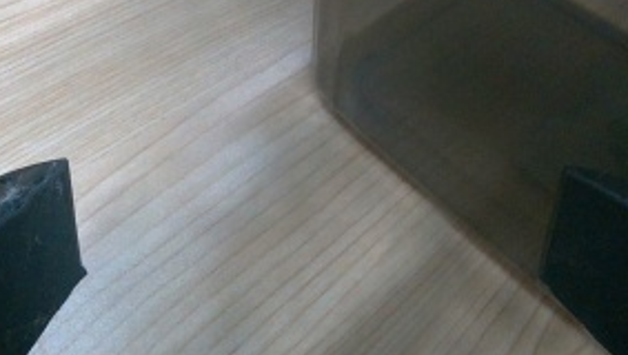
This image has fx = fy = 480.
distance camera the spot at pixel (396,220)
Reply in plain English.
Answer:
15.5 cm or so.
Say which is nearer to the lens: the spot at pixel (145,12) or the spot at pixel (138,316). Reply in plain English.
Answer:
The spot at pixel (138,316) is in front.
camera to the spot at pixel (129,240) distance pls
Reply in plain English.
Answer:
The depth is 13.9 cm.
